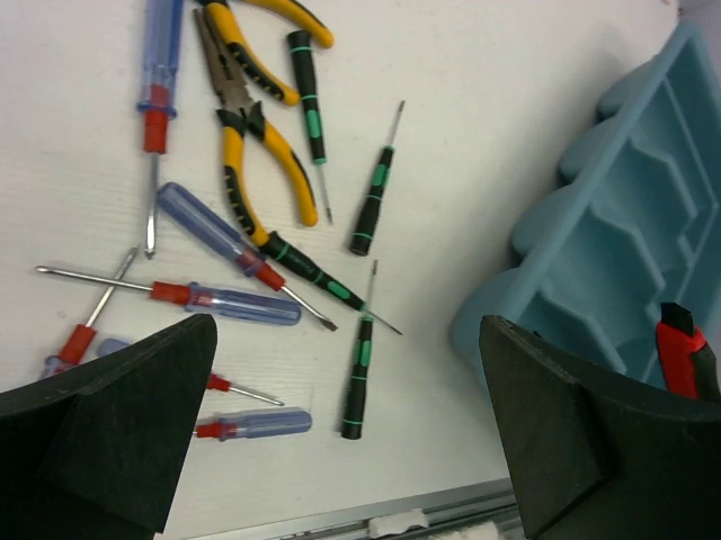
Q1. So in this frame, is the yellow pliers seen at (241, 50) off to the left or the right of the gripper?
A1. left

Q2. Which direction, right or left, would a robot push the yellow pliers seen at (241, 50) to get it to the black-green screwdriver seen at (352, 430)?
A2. right

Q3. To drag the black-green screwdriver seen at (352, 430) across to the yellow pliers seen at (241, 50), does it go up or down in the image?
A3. up

